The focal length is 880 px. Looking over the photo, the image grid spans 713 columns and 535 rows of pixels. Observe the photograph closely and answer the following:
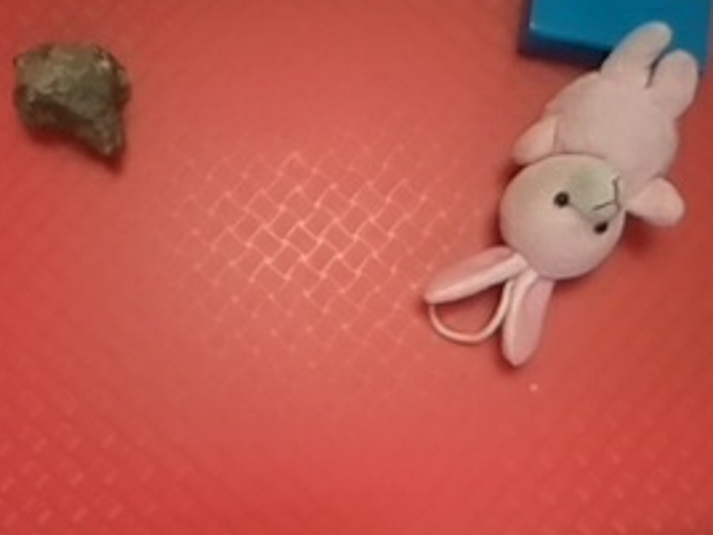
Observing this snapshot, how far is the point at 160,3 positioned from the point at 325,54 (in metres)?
0.06

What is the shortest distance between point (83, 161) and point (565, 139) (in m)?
0.15

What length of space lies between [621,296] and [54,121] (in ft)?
0.61

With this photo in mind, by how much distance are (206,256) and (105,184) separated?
40mm

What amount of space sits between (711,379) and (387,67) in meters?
0.14

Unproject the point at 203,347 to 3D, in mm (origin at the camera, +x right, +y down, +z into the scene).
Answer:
(-47, 24, 271)

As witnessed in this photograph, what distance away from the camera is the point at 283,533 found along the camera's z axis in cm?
26.0

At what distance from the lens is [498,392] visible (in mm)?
271

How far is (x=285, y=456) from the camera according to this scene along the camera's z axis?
26.6cm

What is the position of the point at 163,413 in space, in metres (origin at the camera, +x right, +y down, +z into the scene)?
(-0.059, 0.044, 0.267)

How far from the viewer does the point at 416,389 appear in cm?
27.1

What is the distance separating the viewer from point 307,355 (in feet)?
0.89

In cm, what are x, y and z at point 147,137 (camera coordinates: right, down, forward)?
(-6.6, -4.2, 28.4)

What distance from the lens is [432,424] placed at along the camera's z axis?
0.881ft

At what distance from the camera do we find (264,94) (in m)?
0.29

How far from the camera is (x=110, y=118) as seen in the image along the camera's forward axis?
0.908ft

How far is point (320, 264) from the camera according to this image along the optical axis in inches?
10.95

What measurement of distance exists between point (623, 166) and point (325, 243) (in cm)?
9.1
